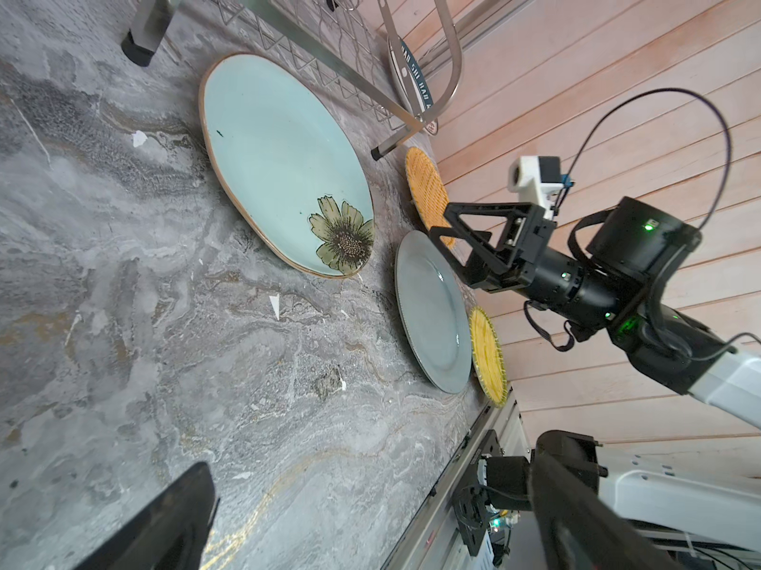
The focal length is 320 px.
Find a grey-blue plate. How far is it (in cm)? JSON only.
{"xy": [433, 309], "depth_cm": 47.8}
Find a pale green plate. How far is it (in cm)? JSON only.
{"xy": [283, 159], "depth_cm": 29.2}
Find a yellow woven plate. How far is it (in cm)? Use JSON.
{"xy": [486, 347], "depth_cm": 62.5}
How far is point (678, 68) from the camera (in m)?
0.561
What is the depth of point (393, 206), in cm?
47.1
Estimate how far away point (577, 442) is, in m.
0.409
